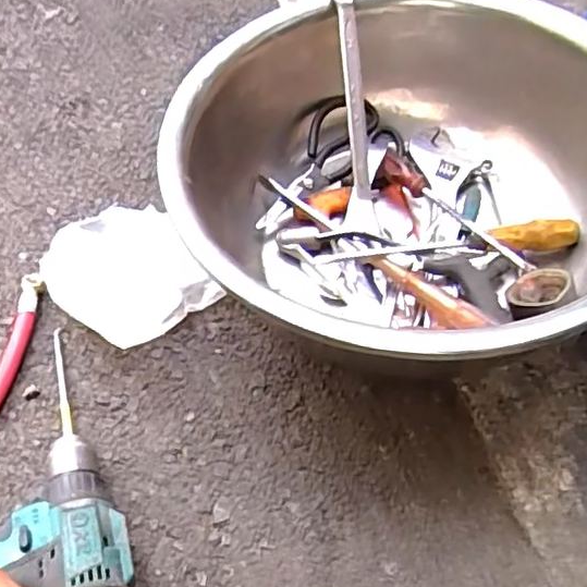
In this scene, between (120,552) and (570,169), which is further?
(570,169)

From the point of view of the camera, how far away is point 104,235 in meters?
0.592

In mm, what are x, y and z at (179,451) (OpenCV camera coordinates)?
(-94, 130, 538)

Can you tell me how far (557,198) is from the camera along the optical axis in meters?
0.669

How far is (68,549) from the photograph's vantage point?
0.436 m

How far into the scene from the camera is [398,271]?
1.949 feet

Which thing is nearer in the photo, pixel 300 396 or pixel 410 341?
pixel 410 341

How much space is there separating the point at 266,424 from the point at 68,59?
0.565 metres

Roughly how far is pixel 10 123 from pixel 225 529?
0.551m

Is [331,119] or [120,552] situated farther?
[331,119]

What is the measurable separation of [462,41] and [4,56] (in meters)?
0.569

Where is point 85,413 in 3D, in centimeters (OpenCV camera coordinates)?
(-17.7, 10.2, 56.1)

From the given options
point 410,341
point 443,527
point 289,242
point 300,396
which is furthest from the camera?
point 289,242

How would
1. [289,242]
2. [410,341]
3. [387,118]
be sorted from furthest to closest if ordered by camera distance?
[387,118], [289,242], [410,341]

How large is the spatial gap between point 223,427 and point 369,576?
0.549 feet

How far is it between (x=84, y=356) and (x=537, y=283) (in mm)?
411

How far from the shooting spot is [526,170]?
2.230ft

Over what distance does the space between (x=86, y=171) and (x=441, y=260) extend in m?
0.399

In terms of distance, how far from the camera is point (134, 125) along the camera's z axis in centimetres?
77.8

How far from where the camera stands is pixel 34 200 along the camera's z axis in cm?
71.4

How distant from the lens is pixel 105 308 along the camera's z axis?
0.595 m

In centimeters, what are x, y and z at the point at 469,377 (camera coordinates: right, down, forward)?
(15.2, 7.2, 56.3)

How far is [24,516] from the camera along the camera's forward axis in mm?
459
